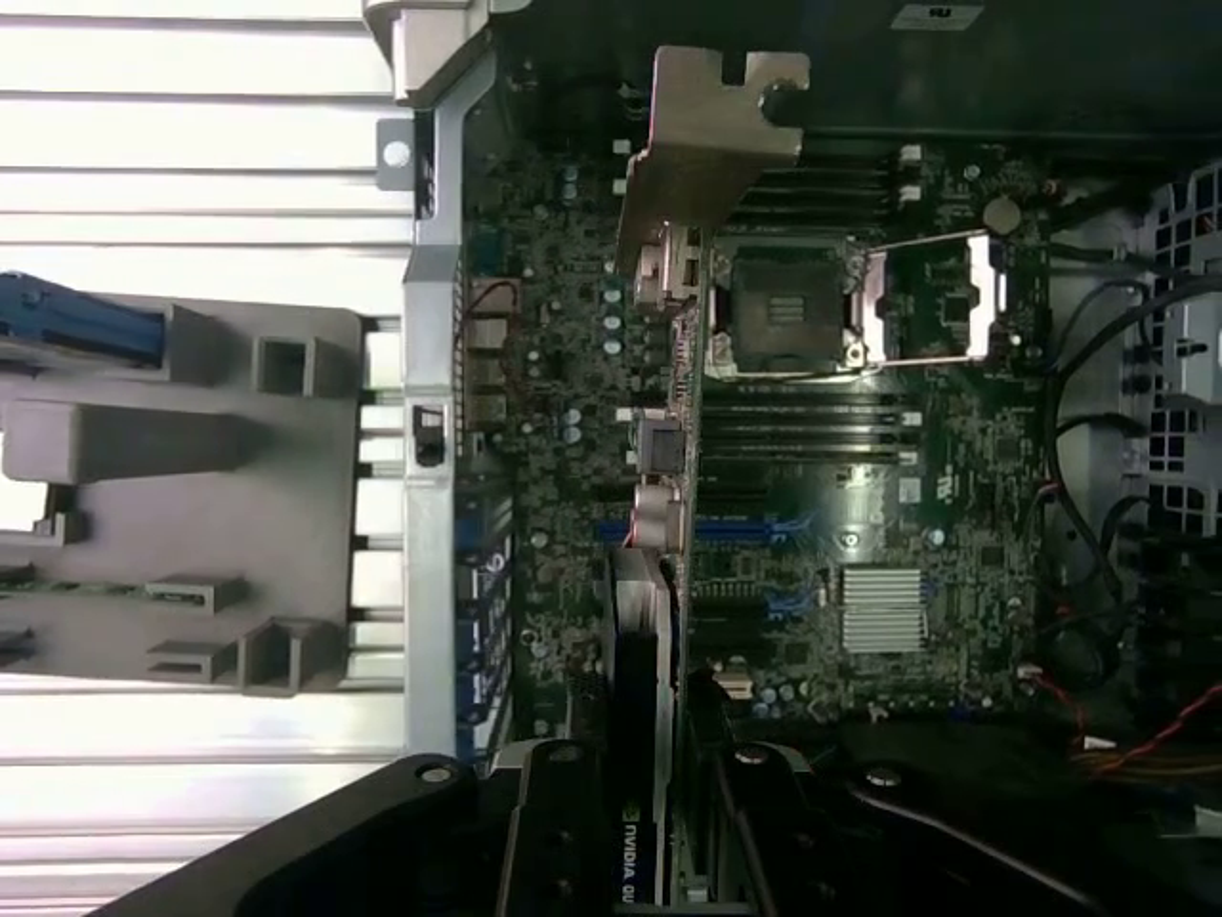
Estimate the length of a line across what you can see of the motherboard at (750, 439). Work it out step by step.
True size ≈ 29.2 cm
Opposite edges: (492, 445), (1038, 434)
Apparent size = √((1038 − 492)² + (445 − 434)²) = 546 px
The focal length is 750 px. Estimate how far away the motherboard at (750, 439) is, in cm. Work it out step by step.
Depth = focal length × true size / apparent size = 750 × 29.2 / 546 = 40.1 cm
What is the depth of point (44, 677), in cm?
41.0
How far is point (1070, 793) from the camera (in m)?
0.313
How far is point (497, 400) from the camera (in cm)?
37.6
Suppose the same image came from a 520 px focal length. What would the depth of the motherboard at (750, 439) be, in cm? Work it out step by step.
Depth = focal length × true size / apparent size = 520 × 29.2 / 546 = 27.8 cm
